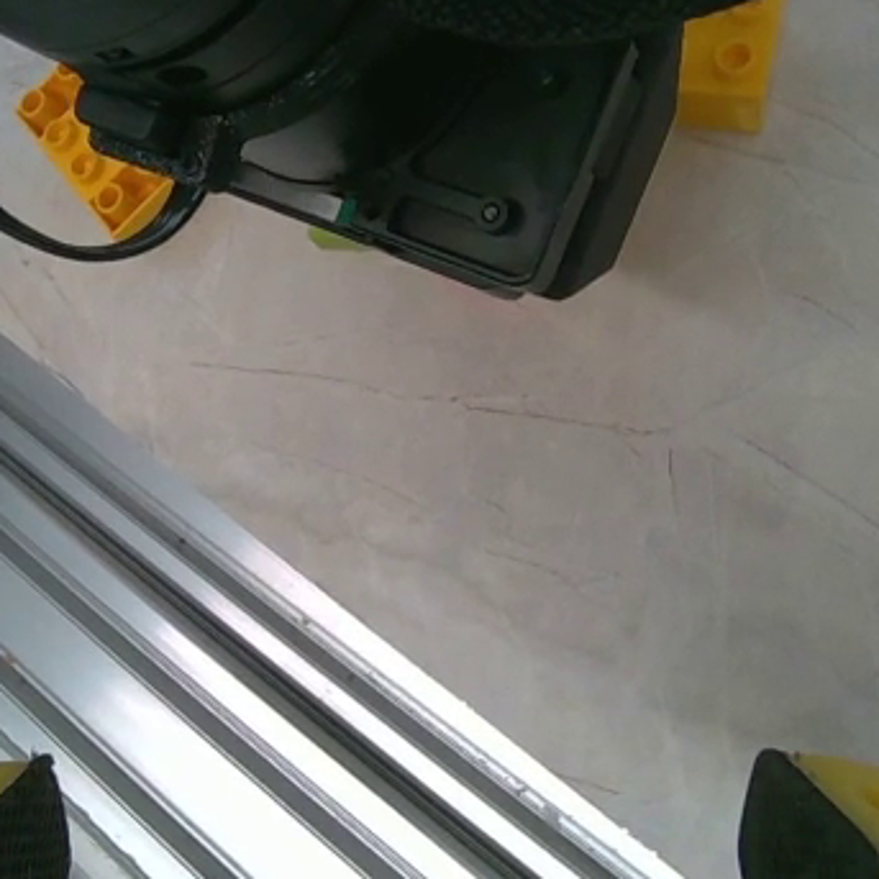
If the aluminium rail at x=90, y=634 and the yellow brick at x=731, y=57 were packed in a box in reverse order from how the photo shows them, which side would the aluminium rail at x=90, y=634 be on, left or right?
[A] right [B] left
Answer: [A] right
Picture this frame reflected across its horizontal center line. On which side of the aluminium rail at x=90, y=634, right or left, does the yellow brick at x=731, y=57 land?
[A] left [B] right
Answer: [B] right
